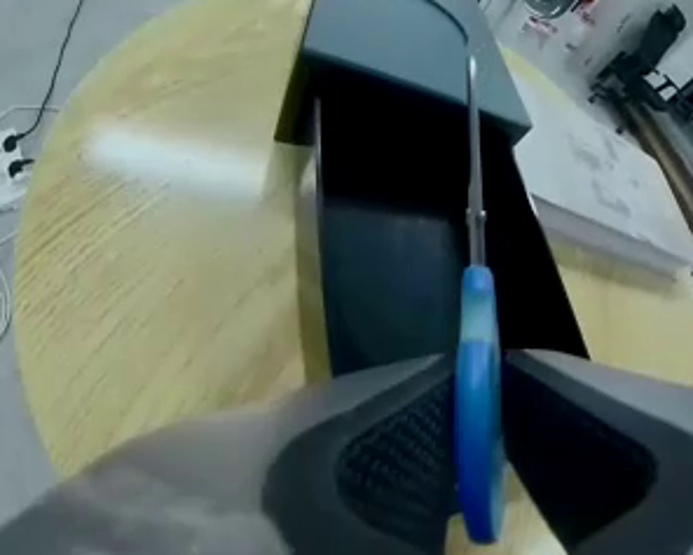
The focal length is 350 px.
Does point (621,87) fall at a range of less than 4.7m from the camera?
yes

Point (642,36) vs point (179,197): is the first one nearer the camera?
no

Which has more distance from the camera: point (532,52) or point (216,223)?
point (532,52)

